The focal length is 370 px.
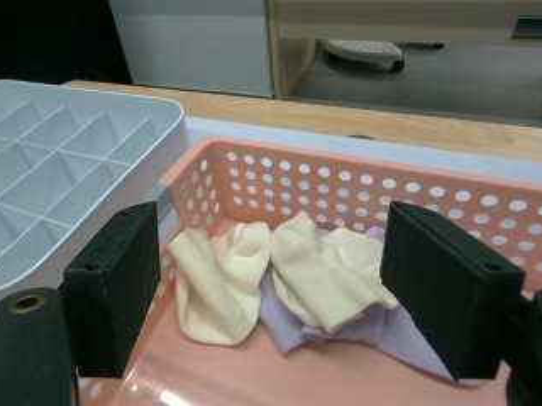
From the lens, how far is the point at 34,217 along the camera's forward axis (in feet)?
0.915

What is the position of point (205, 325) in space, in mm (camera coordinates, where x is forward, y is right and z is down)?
(253, -46, 86)

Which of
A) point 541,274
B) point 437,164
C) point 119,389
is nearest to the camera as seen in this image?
point 119,389

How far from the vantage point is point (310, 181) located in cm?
28.1

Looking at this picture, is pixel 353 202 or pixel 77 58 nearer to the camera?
pixel 353 202

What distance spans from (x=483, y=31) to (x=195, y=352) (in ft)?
4.556

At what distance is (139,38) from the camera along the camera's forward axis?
1.536 m

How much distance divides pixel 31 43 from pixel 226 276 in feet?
4.697

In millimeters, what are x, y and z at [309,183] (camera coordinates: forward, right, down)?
(284, 28, -15)

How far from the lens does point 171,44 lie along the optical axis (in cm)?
152.9

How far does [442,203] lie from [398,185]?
3.0 cm

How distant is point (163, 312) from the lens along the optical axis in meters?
0.266

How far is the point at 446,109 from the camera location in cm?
152.5

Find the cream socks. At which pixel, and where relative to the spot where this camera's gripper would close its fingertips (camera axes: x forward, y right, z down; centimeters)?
(280, 274), offset (14.8, 0.7, 4.4)

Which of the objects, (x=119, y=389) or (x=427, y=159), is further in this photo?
(x=427, y=159)

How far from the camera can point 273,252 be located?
0.864 ft

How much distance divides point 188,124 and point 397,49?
1576 millimetres

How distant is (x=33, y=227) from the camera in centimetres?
27.0
